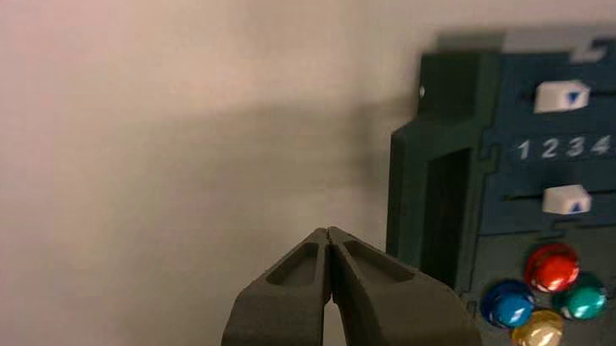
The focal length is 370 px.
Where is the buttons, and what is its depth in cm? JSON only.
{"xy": [553, 267], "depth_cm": 21.9}
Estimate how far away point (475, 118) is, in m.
0.198
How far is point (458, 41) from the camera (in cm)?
26.6
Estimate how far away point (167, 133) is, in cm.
27.3
